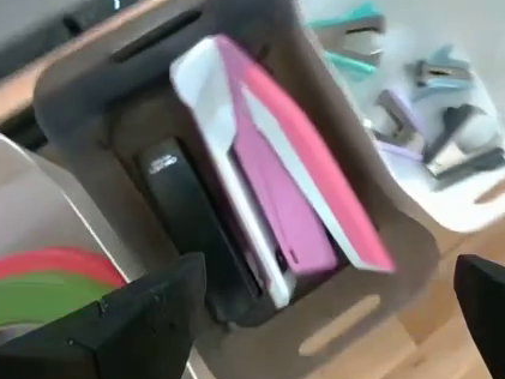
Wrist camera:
distance gripper fingertips→the black stapler at (x=188, y=220)? Round it. approx. 13cm
what sideways move puts the gripper in line with the pink-red roll at (x=30, y=265)? Round it. 14cm left
Let me know the depth of the pink-red roll at (x=30, y=265). Round it. approx. 18cm
